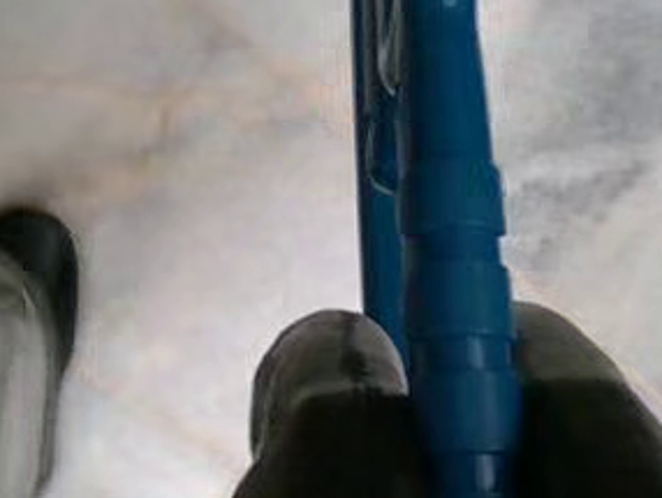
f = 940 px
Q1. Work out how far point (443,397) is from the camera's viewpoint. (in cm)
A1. 7.0 cm

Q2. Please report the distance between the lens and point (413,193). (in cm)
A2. 7.9 cm

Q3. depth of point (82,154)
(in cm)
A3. 58.1 cm

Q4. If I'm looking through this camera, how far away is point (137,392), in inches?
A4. 23.9 in

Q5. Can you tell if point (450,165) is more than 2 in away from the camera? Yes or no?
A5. Yes

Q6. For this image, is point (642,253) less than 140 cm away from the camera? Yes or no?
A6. Yes

